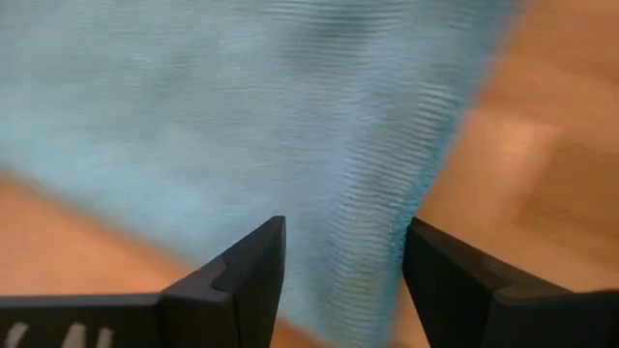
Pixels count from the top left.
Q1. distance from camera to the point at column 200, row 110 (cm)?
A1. 13.7

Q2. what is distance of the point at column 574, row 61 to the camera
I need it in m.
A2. 0.093

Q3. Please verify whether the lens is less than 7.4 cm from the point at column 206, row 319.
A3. Yep.

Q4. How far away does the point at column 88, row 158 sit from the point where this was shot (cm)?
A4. 16.2

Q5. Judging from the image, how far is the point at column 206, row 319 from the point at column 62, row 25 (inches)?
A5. 7.7

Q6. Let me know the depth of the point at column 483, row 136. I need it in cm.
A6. 10.2

